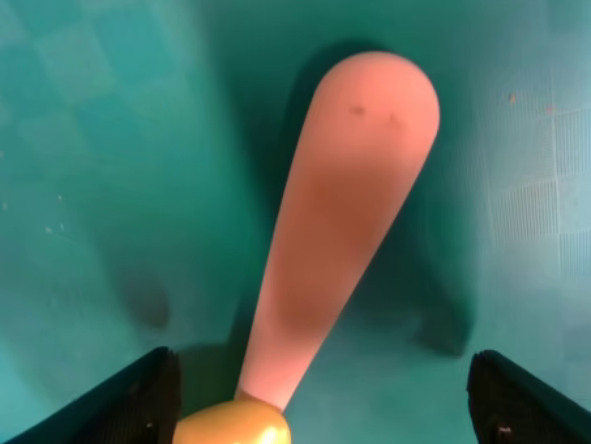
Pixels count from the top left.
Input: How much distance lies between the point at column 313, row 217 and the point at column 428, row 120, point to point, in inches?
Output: 1.1
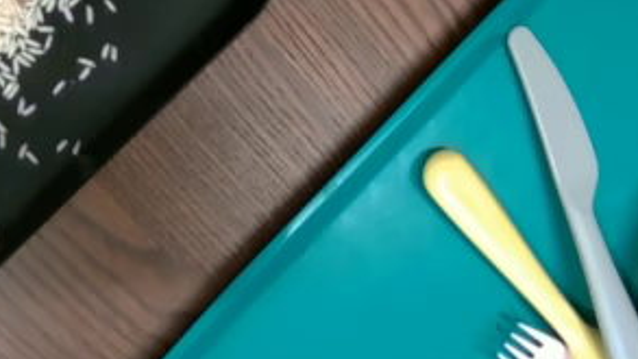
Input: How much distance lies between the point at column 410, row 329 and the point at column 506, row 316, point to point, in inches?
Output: 1.7
